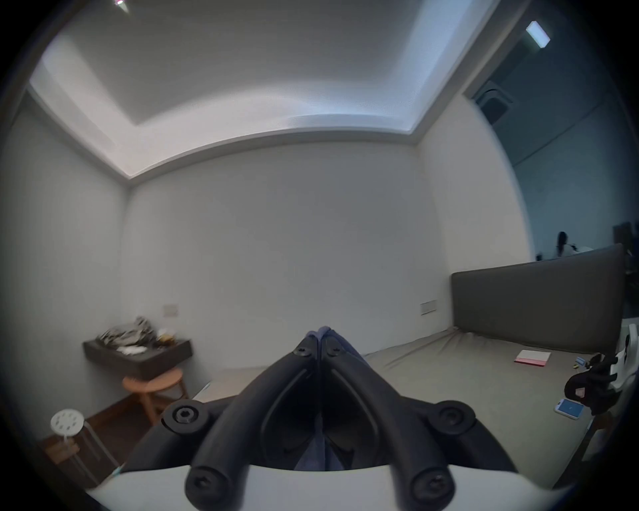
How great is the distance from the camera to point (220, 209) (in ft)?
4.603

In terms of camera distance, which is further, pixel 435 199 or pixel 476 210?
pixel 435 199

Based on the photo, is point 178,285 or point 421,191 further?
point 421,191

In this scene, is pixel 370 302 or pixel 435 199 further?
pixel 435 199

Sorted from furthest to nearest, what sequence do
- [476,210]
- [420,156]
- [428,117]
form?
[420,156], [428,117], [476,210]

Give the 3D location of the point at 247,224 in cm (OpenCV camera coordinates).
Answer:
(-57.0, -25.3, 140.4)

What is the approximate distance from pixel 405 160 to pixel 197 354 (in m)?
2.593

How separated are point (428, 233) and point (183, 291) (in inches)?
84.75

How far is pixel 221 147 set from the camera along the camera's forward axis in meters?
1.361

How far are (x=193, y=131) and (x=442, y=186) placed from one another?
2457mm

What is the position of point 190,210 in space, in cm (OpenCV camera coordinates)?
(-113.5, -40.2, 137.9)

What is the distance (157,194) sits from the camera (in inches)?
53.68

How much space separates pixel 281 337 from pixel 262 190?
3.834 feet

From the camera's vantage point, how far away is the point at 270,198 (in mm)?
1447

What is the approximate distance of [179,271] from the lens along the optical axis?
1296 mm

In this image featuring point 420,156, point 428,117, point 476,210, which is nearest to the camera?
point 476,210

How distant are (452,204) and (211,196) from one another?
2085 millimetres

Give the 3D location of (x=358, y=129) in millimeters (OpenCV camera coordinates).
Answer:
(351, -1156, 1448)

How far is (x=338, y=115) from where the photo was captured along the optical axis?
4.915 ft

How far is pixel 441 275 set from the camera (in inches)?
57.41

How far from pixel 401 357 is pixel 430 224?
1156 millimetres

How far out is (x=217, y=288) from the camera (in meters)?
1.313

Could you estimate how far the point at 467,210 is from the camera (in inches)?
46.56
